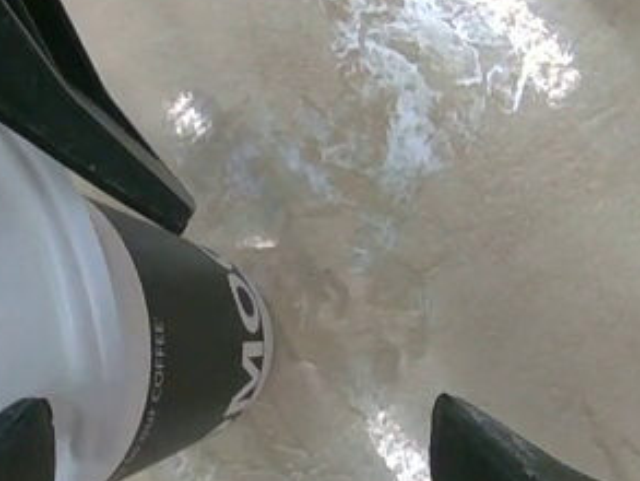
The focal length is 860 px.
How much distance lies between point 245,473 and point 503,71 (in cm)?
15.1

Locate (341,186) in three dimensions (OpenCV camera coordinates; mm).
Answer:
(7, -17, 281)

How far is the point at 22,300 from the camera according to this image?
0.146 metres

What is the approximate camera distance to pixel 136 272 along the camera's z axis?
17.3 cm

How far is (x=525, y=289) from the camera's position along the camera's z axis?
0.846 ft

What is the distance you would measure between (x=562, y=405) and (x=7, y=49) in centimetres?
18.7

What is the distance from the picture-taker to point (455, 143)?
0.884 feet

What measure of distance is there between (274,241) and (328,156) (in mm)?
33

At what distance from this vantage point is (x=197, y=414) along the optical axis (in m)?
0.205

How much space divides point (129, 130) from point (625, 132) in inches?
5.98

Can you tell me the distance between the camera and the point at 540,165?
0.260 metres

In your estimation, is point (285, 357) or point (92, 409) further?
point (285, 357)

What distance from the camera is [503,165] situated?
0.865ft

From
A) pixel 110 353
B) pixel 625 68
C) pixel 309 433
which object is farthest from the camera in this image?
pixel 309 433

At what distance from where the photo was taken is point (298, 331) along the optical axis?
0.921 feet

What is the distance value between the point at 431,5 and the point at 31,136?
0.564ft

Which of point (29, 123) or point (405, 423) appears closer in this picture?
point (29, 123)

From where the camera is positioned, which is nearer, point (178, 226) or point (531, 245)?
point (178, 226)

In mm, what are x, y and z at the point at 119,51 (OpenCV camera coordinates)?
(-74, -69, 316)

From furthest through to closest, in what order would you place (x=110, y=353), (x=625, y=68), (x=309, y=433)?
(x=309, y=433), (x=625, y=68), (x=110, y=353)

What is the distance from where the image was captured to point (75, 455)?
155 millimetres

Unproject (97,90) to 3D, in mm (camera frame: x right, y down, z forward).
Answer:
(-42, -28, 162)
